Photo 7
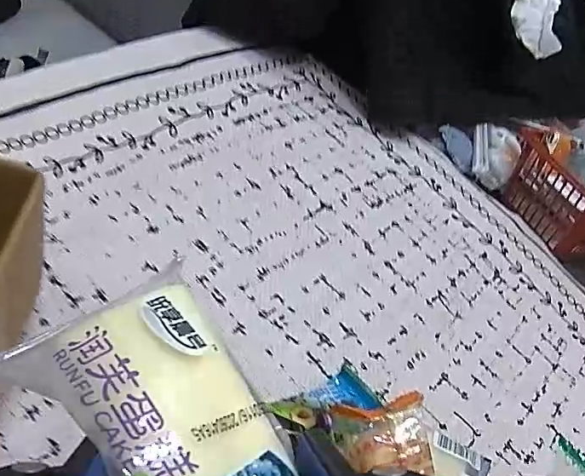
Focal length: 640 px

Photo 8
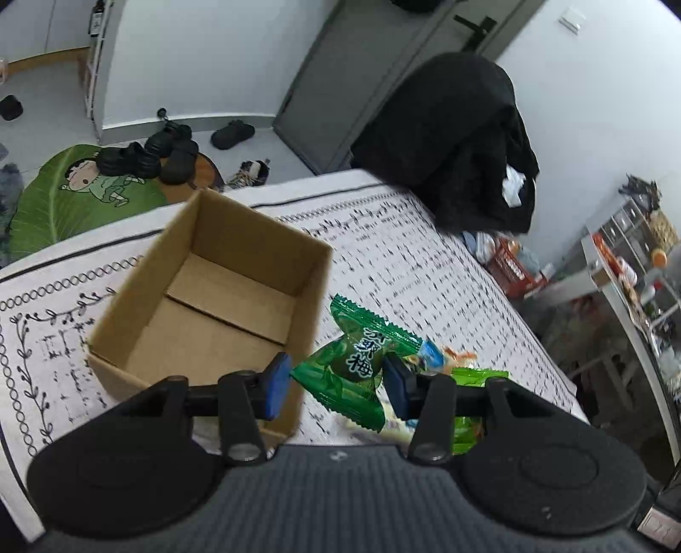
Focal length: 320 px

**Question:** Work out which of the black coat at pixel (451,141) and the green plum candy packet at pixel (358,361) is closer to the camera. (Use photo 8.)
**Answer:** The green plum candy packet

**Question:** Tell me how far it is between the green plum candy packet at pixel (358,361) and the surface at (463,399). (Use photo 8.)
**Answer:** 5.8 centimeters

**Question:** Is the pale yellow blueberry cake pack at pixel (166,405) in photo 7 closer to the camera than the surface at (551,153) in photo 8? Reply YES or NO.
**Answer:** YES

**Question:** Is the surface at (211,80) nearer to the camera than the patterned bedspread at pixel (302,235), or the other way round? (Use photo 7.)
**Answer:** The patterned bedspread at pixel (302,235)

